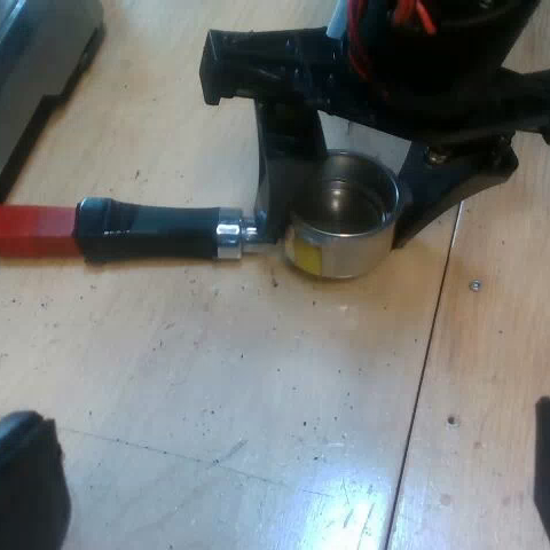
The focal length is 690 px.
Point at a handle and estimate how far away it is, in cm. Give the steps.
Position in the image: (115, 229)
Endpoints: (75, 229), (218, 229)
Size in pixels = 218 - 75 = 143 px
Real size ≈ 6.9 cm
Distance = focal length · real size / size in pixels = 690 · 6.9 / 143 = 33.3 cm
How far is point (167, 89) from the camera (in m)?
0.42
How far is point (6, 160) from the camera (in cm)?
36.6
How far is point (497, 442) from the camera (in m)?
0.31
